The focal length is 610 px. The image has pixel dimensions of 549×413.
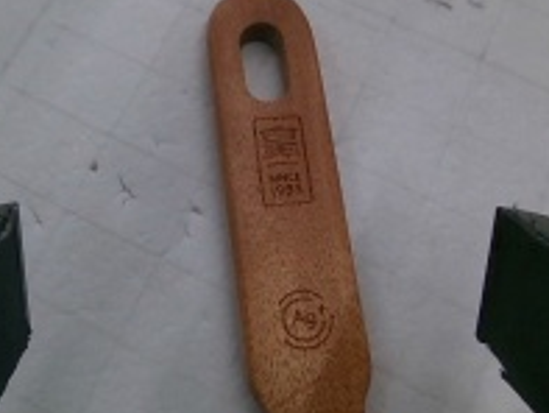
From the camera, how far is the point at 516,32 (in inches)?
6.26

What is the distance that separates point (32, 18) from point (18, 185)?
0.043 m

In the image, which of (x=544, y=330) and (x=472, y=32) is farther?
(x=472, y=32)

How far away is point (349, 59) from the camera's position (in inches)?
5.94

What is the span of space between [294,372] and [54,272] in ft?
0.181

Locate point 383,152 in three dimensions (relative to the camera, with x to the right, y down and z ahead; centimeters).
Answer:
(2.5, -1.3, 14.5)

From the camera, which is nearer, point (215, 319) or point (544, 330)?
point (544, 330)

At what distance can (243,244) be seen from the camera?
0.415 ft

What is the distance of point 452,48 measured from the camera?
15.5 centimetres

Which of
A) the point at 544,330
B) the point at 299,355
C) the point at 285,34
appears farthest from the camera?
the point at 285,34

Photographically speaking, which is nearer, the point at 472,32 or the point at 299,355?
the point at 299,355

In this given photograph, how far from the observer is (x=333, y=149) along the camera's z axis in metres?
0.136

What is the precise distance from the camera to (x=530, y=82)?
0.156 metres

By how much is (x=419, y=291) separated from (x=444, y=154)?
3.3 cm

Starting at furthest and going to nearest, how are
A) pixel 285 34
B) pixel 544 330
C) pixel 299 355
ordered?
pixel 285 34
pixel 299 355
pixel 544 330

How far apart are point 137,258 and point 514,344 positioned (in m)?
0.075

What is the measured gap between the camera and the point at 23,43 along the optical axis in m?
0.140

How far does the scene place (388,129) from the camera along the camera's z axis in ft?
0.482

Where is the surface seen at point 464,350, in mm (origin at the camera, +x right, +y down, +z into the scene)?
(40, 31, 135)

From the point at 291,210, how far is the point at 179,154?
0.030m

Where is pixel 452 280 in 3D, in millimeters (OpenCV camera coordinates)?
(39, 16, 139)

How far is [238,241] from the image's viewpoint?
4.99 inches
